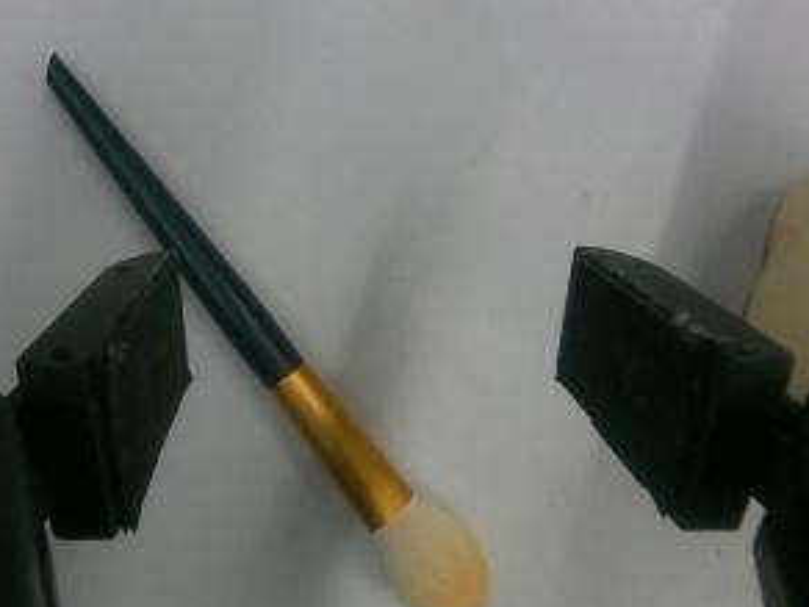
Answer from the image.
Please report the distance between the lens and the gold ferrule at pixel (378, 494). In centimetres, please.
15.4 centimetres

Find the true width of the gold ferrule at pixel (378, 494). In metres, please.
0.013 metres

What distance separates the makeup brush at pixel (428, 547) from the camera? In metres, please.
0.155 metres

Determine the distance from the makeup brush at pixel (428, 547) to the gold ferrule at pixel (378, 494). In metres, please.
0.019 metres

